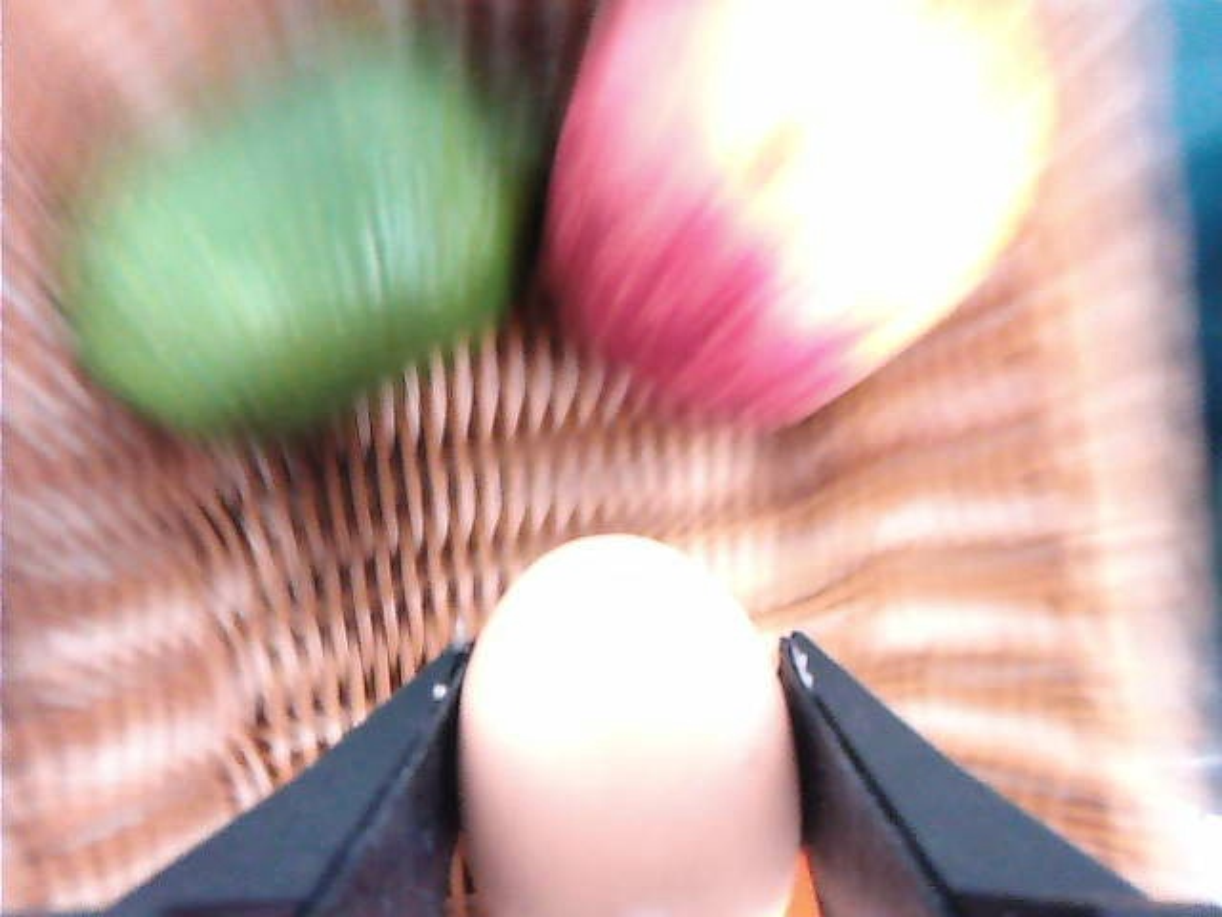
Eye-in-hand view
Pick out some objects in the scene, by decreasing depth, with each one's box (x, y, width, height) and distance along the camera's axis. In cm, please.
- brown wicker basket: [4, 0, 1203, 907]; 16.6 cm
- green avocado: [65, 44, 468, 390]; 13.8 cm
- red and yellow apple: [544, 0, 510, 428]; 12.8 cm

